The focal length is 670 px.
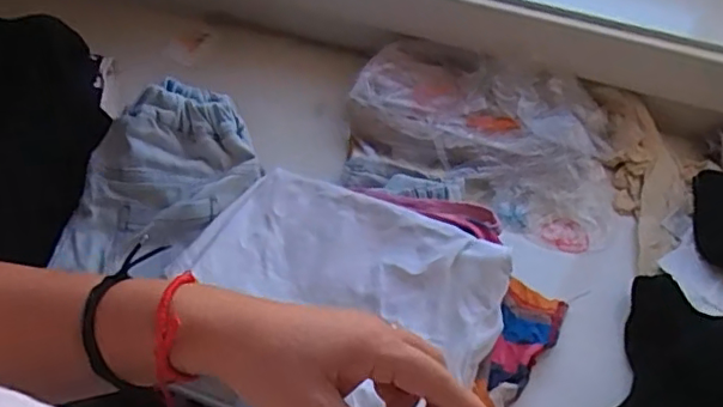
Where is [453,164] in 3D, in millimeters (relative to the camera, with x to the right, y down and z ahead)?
(93, -39, 676)

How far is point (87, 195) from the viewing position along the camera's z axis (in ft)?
1.948

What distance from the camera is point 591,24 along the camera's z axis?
650mm

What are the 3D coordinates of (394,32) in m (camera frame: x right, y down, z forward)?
(0.036, -0.186, 0.730)

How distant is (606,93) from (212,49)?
1.517 feet

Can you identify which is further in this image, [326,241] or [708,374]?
[326,241]

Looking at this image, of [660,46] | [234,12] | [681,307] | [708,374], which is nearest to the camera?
[708,374]

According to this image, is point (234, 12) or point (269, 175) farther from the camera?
point (234, 12)

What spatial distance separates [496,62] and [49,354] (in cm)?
50.8

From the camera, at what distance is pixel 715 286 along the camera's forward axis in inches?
22.52

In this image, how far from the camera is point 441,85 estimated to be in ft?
2.329

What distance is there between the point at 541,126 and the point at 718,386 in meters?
0.286

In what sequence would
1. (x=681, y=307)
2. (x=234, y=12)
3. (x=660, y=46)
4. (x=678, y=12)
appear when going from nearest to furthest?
1. (x=681, y=307)
2. (x=660, y=46)
3. (x=678, y=12)
4. (x=234, y=12)

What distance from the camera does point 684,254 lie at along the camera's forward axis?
2.001ft

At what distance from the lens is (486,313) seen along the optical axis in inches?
21.13

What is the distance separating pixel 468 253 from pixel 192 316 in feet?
0.951

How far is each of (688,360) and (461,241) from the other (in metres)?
0.201

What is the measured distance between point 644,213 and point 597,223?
0.046 m

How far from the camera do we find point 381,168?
2.197 feet

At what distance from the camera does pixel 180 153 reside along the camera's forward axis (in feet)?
1.996

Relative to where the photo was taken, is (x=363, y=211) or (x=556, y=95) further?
(x=556, y=95)

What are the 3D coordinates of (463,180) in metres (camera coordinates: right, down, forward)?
(0.102, -0.023, 0.666)

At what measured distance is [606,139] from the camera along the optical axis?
2.249ft
